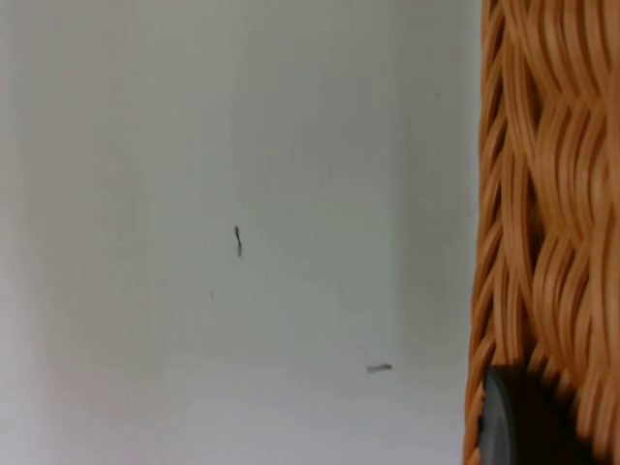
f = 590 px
How much distance separates the camera from pixel column 353, row 63, in millimeters? approximately 288mm
What's the depth of pixel column 42, row 27 in this frame, in millimeters? approximately 237mm
Camera distance of pixel column 385, row 112, in millimeters? approximately 297mm
How far from the camera would you say pixel column 245, row 383 is, in millimeters? approximately 284mm
Which one is more distant from the lens: pixel column 447, row 274 or pixel column 244, row 31? pixel column 447, row 274
Along the viewing direction, how far away is pixel column 400, row 316, in millimeters? approximately 313mm
